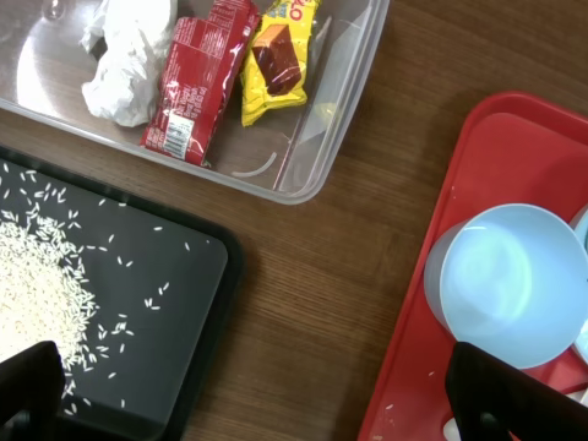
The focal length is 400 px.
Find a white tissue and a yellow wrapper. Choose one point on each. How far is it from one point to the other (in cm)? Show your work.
White tissue: at (132, 22), depth ≈ 26.1 cm
Yellow wrapper: at (277, 55), depth ≈ 27.0 cm
Gap across the image ≈ 9.7 cm
Depth gap = 27.0 − 26.1 = 0.9 cm
Total distance = √(gap across the image² + depth gap²) = √(9.7² + 0.9²) = 9.7 cm
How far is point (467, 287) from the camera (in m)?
0.325
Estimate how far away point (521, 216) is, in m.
0.300
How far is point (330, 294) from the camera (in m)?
0.319
